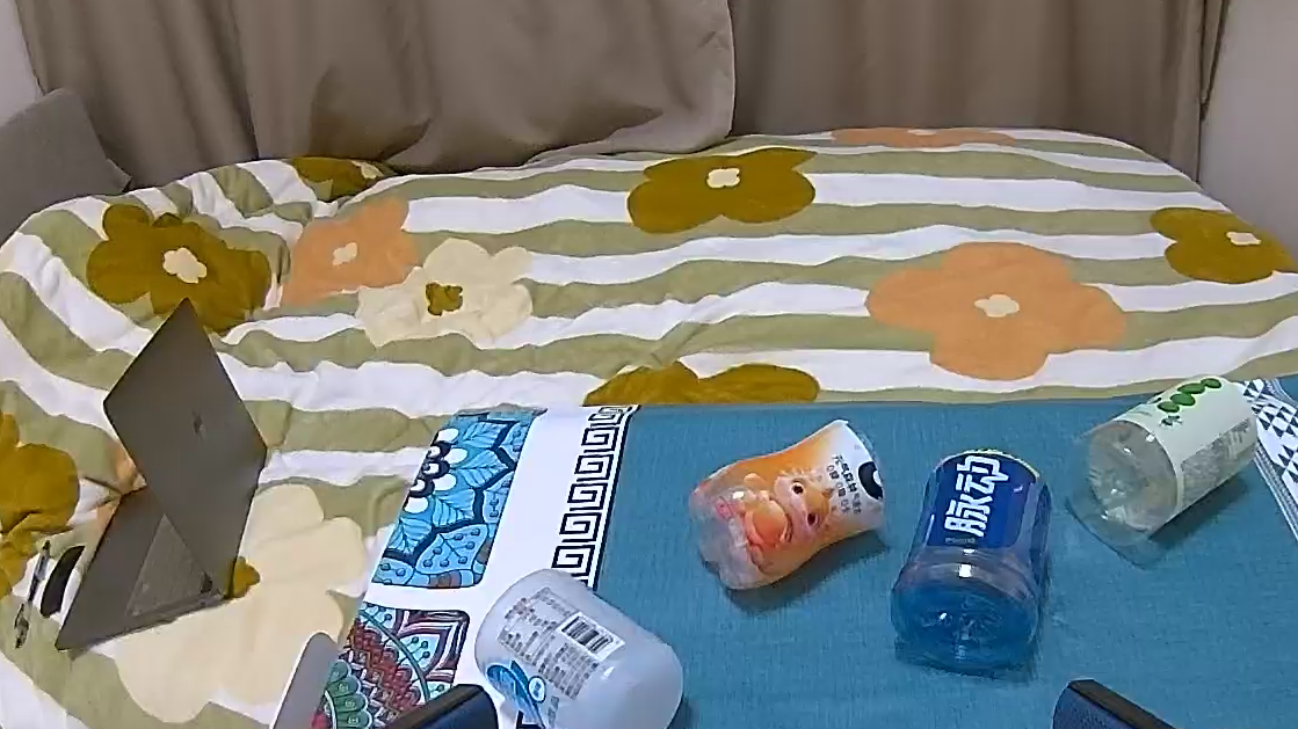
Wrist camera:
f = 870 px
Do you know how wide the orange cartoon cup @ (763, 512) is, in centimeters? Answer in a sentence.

A grasp on the orange cartoon cup @ (763, 512) requires a jaw opening of about 5.2cm.

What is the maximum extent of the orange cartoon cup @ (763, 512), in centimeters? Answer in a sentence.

Measured along its longest side, the orange cartoon cup @ (763, 512) is about 9.2cm.

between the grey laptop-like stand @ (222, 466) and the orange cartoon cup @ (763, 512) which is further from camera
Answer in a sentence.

Of the grey laptop-like stand @ (222, 466) and the orange cartoon cup @ (763, 512), the more remote from the camera is the grey laptop-like stand.

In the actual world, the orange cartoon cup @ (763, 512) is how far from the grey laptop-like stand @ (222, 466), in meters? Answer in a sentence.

The direct distance between the orange cartoon cup @ (763, 512) and the grey laptop-like stand @ (222, 466) works out to 0.647m.

